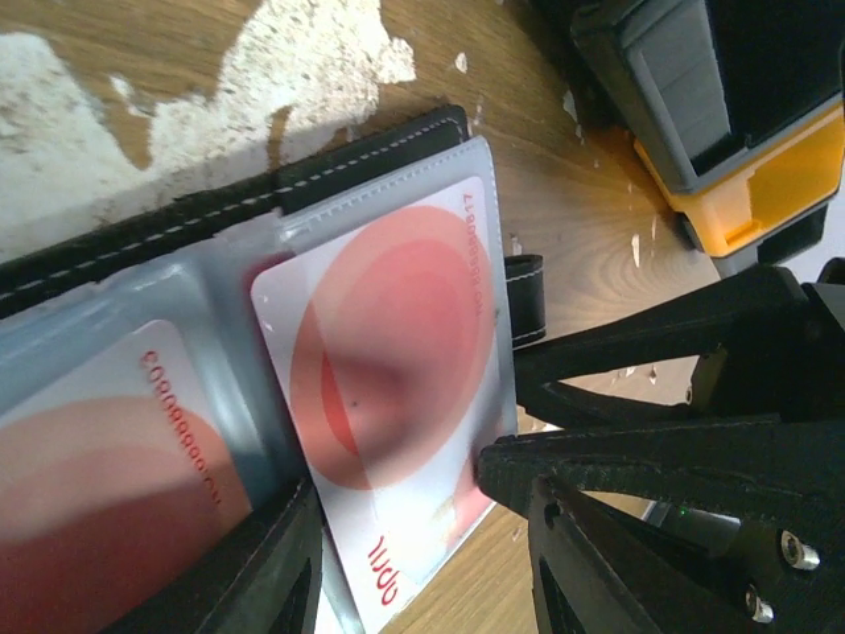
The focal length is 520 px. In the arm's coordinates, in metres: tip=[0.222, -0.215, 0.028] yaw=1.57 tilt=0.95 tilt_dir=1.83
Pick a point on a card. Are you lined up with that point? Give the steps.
Card: pixel (383, 329)
Going straight down, the gripper lands at: (383, 491)
Gap right in the image ≈ -0.001 m
Gap up in the image ≈ 0.033 m
Image right, in the arm's axes = (cos(yaw), sin(yaw)) = (cos(1.57), sin(1.57)) = (0.001, 1.000)
Image up, in the arm's axes = (-sin(yaw), cos(yaw)) = (-1.000, 0.001)
Move = gap right × image right + gap up × image up = -0.001 × (0.001, 1.000) + 0.033 × (-1.000, 0.001) = (-0.033, -0.001) m
New position = tip + move = (0.222, -0.215) + (-0.033, -0.001) = (0.189, -0.216) m
Length of the move = √((-0.033)² + (-0.001)²) = 0.033 m
Lined up (within 0.02 m)? 0.033 ≥ 0.02, so no
